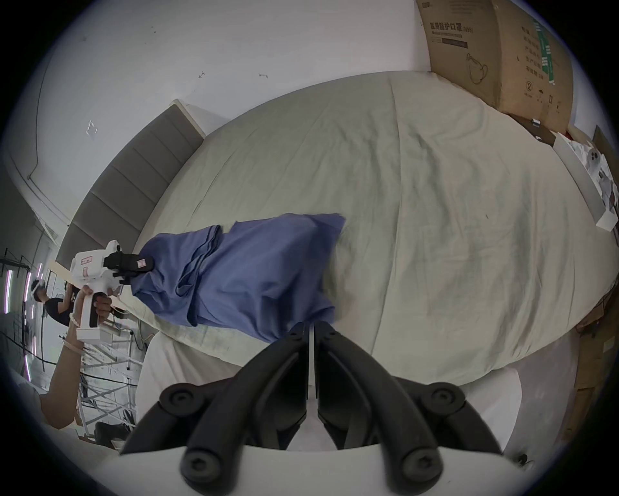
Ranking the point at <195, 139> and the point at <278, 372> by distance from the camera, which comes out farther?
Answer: the point at <195, 139>
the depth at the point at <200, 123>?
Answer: 93.6 centimeters
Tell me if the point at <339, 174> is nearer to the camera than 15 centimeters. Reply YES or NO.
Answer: NO
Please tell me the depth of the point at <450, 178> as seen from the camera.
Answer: 21.1 centimeters
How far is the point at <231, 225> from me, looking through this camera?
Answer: 32.7 centimeters
